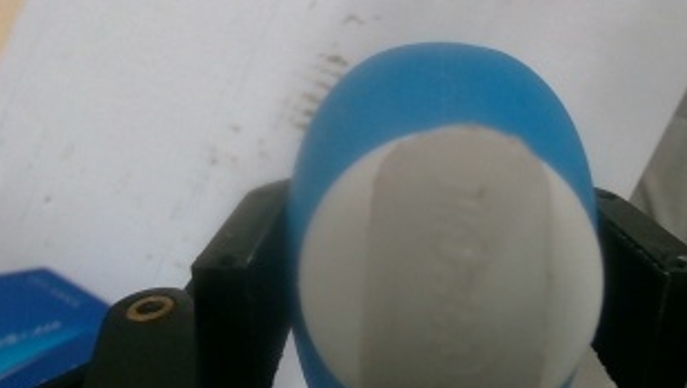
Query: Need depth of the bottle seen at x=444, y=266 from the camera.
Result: 64 mm
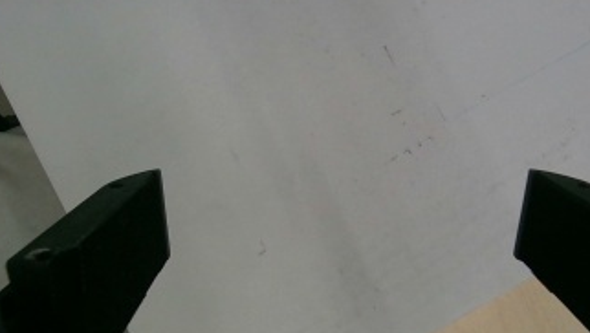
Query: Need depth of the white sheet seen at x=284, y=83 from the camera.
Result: 267 mm
